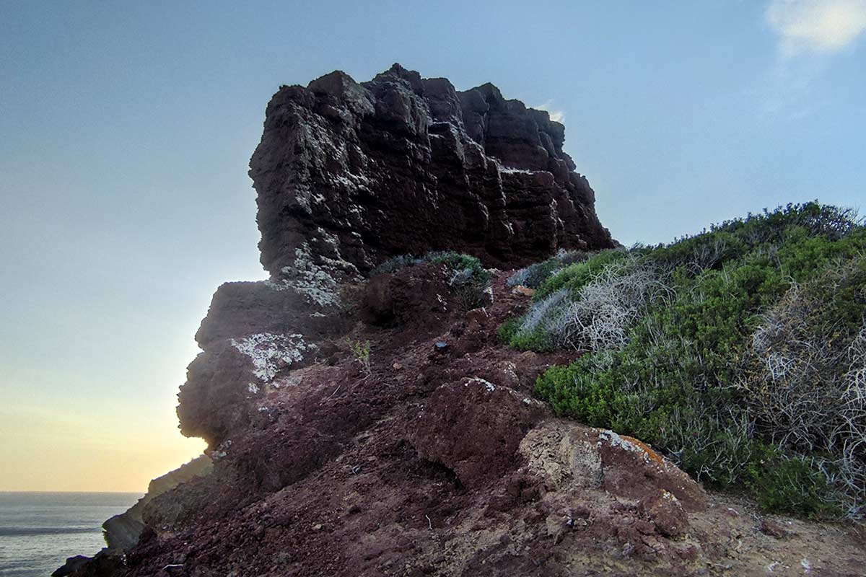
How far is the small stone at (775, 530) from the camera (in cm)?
289.5
